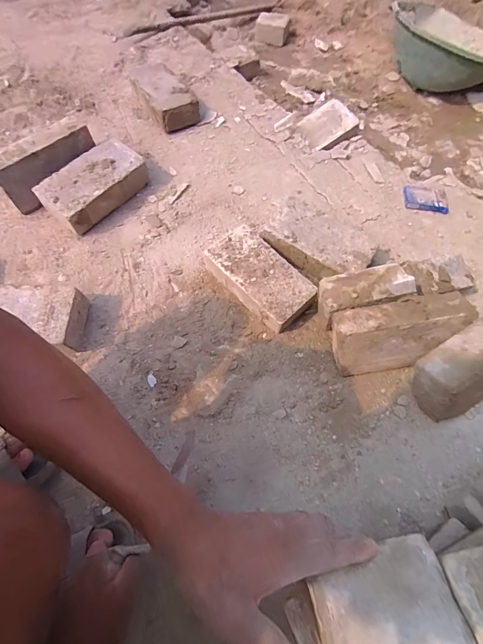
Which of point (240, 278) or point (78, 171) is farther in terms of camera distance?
point (78, 171)

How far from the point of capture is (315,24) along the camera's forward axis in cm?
112.0

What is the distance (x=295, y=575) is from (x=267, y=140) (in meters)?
0.86

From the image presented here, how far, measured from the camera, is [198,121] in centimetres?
82.8

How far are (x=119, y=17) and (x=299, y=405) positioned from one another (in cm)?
128.5

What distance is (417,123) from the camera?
37.22 inches

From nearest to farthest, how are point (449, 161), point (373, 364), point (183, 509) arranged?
point (183, 509) → point (373, 364) → point (449, 161)

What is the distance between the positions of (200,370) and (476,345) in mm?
431

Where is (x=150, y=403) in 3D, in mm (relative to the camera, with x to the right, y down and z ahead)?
(-159, 142, 575)

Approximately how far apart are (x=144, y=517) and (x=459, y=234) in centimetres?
80.6

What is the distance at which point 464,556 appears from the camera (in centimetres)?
26.5

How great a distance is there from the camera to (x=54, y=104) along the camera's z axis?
879mm

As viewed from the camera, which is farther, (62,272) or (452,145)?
(452,145)

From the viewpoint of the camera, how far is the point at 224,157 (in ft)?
2.59

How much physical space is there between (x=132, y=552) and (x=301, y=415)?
1.003 feet

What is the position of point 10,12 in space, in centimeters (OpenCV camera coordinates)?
(-73.3, -98.3, 104.6)

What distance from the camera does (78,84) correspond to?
35.39 inches

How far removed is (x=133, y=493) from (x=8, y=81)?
1153 millimetres

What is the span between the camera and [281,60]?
107.3cm

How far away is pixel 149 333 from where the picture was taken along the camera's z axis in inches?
24.66

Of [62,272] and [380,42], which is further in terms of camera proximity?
[380,42]

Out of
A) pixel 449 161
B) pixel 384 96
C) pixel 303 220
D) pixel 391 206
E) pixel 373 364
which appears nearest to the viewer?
pixel 373 364

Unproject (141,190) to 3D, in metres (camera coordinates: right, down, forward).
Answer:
(-0.225, -0.295, 0.741)
